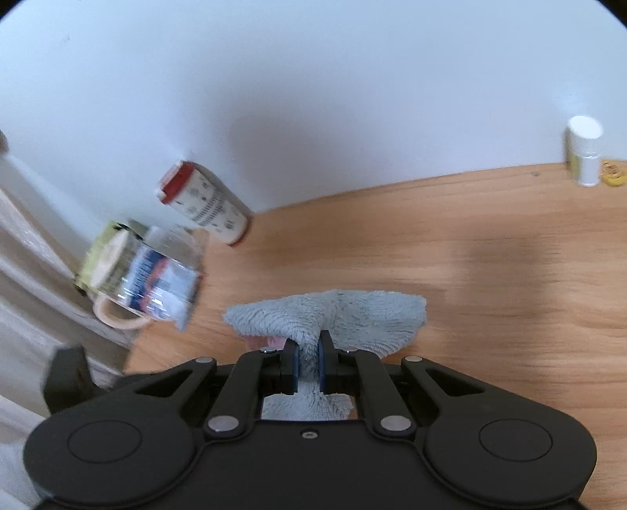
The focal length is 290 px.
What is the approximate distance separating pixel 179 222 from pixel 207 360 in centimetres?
71.0

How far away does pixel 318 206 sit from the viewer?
451 mm

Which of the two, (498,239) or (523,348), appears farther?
(498,239)

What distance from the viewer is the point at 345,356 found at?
0.328ft

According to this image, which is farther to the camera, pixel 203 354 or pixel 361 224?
pixel 203 354

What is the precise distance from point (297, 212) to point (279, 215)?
0.044 meters

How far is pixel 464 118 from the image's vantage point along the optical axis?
246 mm

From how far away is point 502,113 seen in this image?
8.60 inches

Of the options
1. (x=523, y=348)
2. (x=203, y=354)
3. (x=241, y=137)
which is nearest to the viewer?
(x=523, y=348)

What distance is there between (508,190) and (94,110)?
2.188 feet

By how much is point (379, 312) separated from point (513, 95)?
0.254 meters

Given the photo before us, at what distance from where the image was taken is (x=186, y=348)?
1.603ft

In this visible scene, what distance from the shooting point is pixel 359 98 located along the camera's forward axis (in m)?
0.275

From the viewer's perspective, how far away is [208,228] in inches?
20.12

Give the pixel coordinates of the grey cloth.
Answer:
(352,314)

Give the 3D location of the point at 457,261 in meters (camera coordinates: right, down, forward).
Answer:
(0.147, -0.012, 0.262)

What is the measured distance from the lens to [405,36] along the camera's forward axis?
190 mm

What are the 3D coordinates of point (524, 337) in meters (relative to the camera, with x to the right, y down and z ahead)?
(0.176, 0.053, 0.186)
